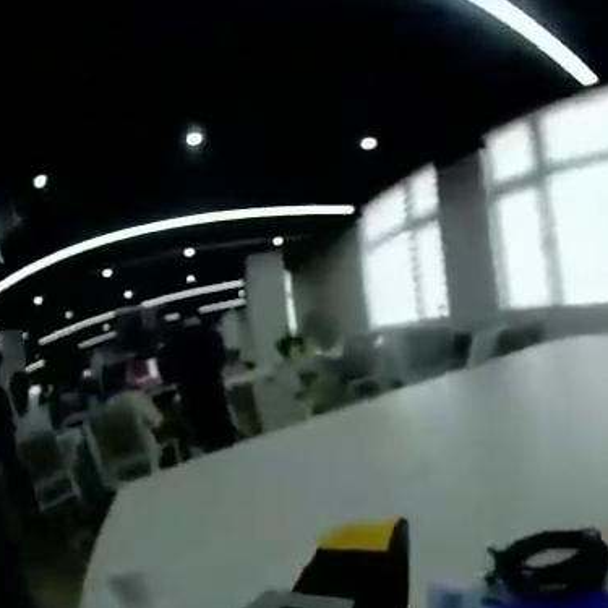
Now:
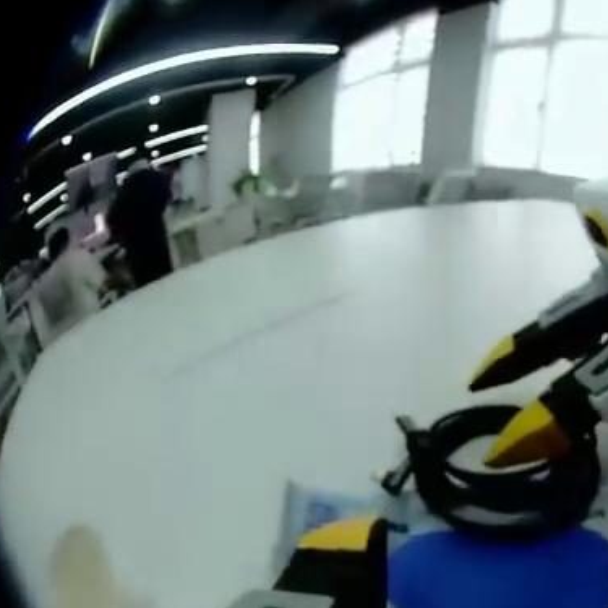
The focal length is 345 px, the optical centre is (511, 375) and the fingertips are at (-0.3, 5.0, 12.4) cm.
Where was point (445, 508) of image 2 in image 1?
[521, 589]
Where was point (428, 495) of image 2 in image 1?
[511, 585]
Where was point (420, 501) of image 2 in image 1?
[506, 589]
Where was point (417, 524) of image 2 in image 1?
[506, 599]
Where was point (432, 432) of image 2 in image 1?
[510, 551]
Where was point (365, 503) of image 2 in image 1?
[477, 589]
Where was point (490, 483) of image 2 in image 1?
[546, 571]
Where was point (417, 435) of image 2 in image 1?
[501, 554]
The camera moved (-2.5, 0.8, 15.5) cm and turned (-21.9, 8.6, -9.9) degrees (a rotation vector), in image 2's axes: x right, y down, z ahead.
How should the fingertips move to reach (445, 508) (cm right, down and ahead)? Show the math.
In image 1: (521, 589)
Lens distortion: too large to triangulate
Depth ≈ 15.8 cm
Right of the camera ≈ -3.3 cm
Down from the camera ≈ 6.5 cm
From the fingertips = (right, down, depth) - fingertips = (-3.3, 6.5, 15.8) - (-0.3, 5.0, 12.4) = (-3.0, 1.5, 3.4) cm
Would the fingertips close on that exact spot? no
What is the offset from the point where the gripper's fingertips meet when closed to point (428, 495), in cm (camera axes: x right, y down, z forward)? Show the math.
In image 1: (511, 585)
Lens distortion: too large to triangulate
Depth ≈ 16.3 cm
Right of the camera ≈ -4.2 cm
Down from the camera ≈ 6.0 cm
From the fingertips = (right, down, depth) - fingertips = (-4.2, 6.0, 16.3) - (-0.3, 5.0, 12.4) = (-3.9, 1.0, 3.9) cm
Would the fingertips close on that exact spot? no
